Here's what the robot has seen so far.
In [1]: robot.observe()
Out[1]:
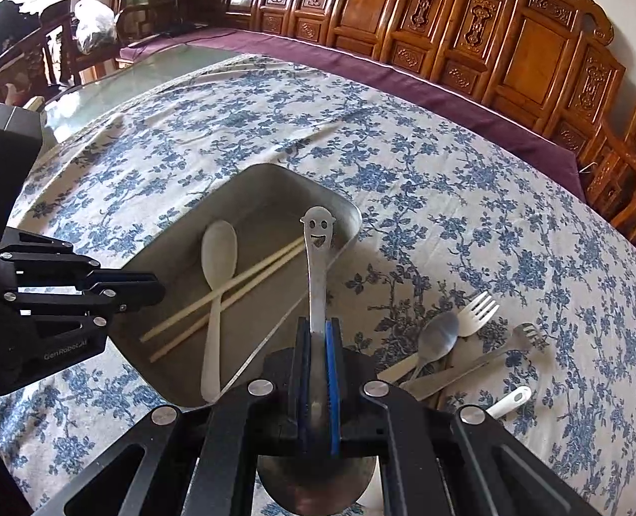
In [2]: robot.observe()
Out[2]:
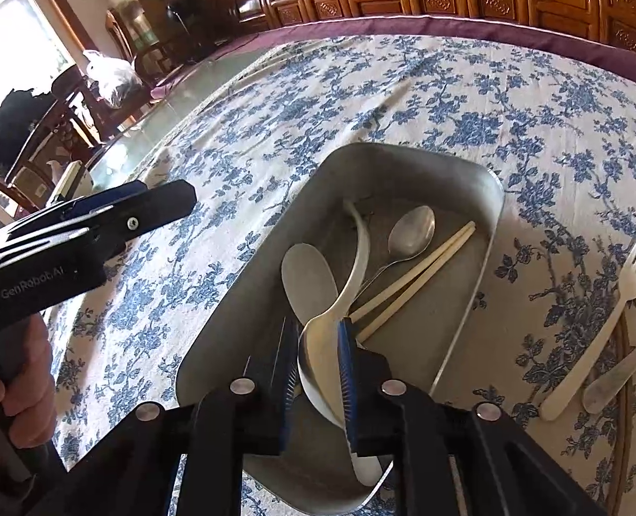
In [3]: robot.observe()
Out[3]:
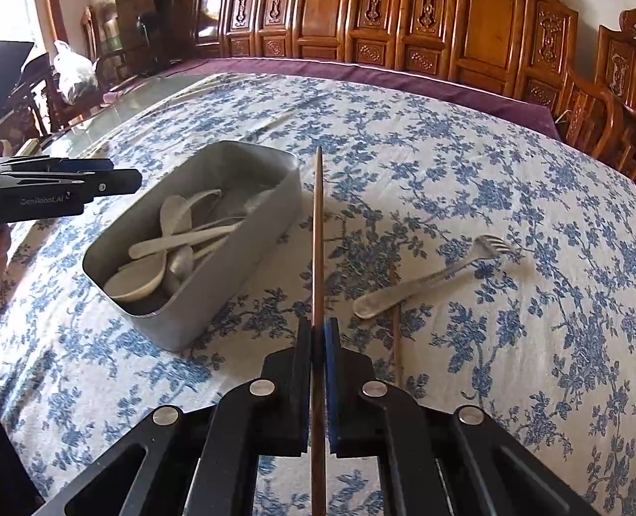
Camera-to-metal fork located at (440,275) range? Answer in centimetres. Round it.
25 cm
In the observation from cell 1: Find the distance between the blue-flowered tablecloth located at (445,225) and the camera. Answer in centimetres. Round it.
34 cm
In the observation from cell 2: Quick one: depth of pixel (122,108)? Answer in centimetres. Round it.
131 cm
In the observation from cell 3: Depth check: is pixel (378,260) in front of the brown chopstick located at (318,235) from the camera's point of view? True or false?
false
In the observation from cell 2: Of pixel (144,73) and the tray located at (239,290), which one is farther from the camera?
pixel (144,73)
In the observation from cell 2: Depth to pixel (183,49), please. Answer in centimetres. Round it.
128 cm
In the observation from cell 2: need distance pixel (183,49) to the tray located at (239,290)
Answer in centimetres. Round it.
173 cm
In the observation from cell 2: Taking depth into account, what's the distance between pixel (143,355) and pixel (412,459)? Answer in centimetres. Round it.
26 cm
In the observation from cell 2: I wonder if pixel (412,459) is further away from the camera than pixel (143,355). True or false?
false
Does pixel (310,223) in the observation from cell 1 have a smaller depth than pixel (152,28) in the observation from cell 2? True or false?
true
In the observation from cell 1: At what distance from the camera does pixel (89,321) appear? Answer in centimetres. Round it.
12 cm
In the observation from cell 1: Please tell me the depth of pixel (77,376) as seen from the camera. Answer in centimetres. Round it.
19 cm
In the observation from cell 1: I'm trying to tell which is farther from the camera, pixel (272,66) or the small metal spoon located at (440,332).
pixel (272,66)
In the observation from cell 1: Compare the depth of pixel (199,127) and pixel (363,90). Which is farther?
pixel (363,90)
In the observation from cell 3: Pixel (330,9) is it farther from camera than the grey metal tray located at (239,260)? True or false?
true
